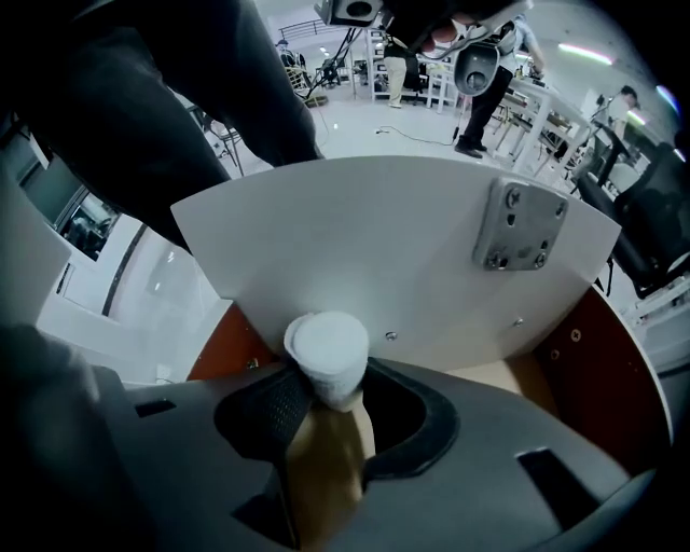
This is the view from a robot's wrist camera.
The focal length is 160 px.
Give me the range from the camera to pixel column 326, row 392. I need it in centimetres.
8.5 centimetres
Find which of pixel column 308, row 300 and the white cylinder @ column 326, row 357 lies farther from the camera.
pixel column 308, row 300
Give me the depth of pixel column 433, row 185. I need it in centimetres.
4.5 centimetres
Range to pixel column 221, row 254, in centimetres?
6.7 centimetres
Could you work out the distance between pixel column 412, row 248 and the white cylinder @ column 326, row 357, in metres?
0.060 metres
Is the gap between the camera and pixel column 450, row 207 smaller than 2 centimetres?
no
